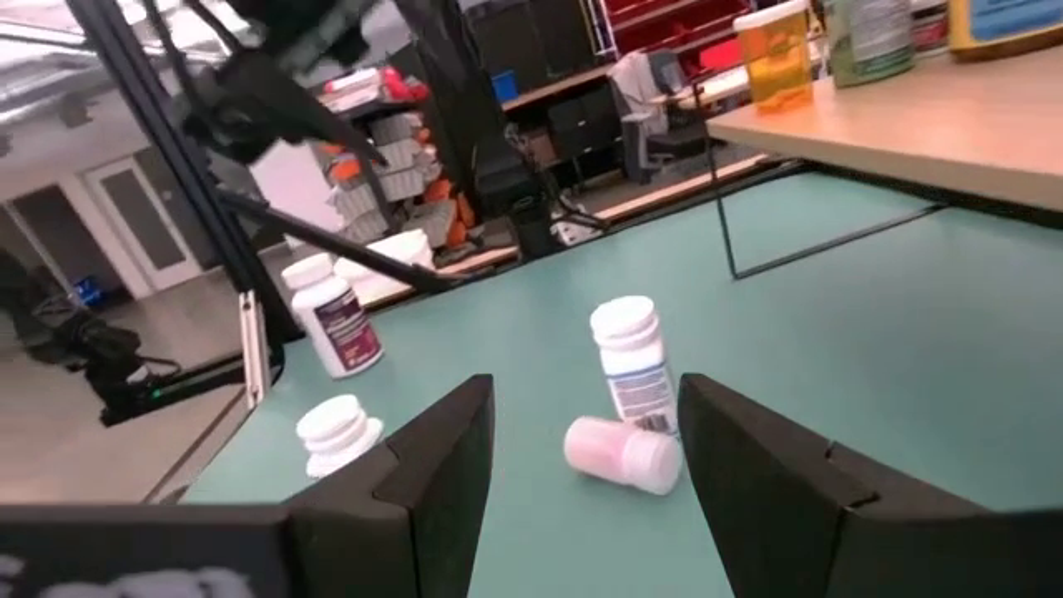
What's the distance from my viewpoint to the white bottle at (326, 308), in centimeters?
55.2cm.
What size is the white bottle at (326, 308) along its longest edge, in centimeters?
13.0cm.
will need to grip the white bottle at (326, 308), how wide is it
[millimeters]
62mm.
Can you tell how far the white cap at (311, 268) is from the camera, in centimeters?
54.9cm.
